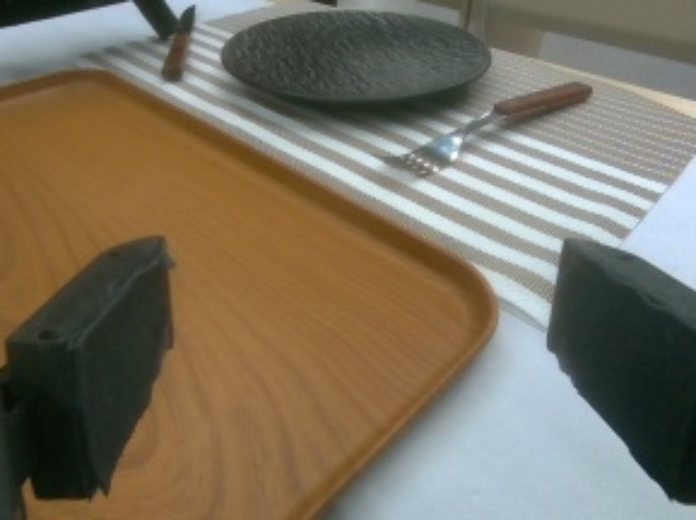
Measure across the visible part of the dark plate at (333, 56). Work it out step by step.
Real span: about 20.5 cm
Opposite edges: (222, 56), (490, 56)
Apparent span = 490 - 222 = 268 px
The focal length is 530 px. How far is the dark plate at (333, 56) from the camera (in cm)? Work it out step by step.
Distance = focal length * real span / apparent span = 530 * 20.5 / 268 = 40.5 cm
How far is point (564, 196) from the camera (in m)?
0.29
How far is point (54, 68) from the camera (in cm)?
44.0
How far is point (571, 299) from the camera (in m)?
0.09
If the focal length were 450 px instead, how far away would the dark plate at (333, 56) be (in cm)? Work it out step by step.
Distance = focal length * real span / apparent span = 450 * 20.5 / 268 = 34.4 cm
